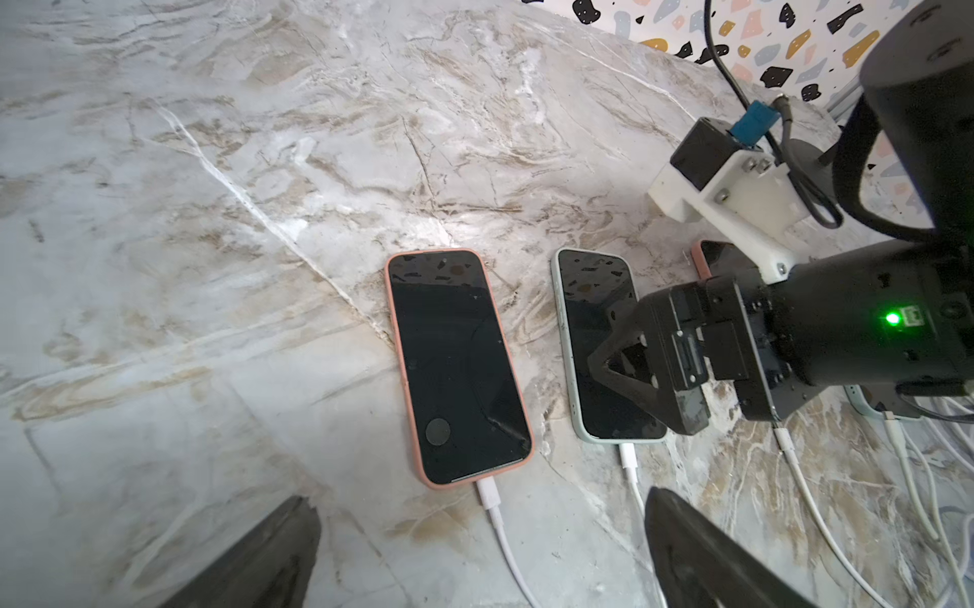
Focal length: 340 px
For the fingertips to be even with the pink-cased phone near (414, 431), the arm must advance 8.3 cm.
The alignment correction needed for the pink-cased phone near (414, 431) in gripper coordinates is 3.9 cm left and 5.6 cm down.
